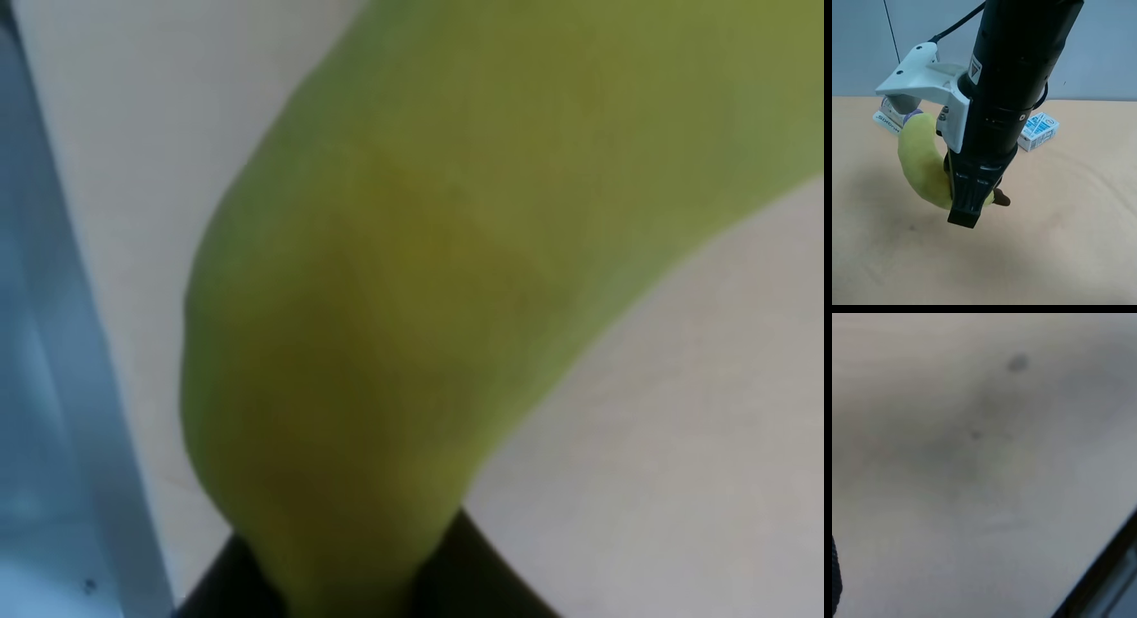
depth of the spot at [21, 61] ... 308 millimetres
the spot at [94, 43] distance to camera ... 302 millimetres
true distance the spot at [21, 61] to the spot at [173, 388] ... 140 millimetres
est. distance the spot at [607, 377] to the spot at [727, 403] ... 49 millimetres
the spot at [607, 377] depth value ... 317 millimetres
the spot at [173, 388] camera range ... 322 millimetres
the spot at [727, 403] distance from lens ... 317 millimetres
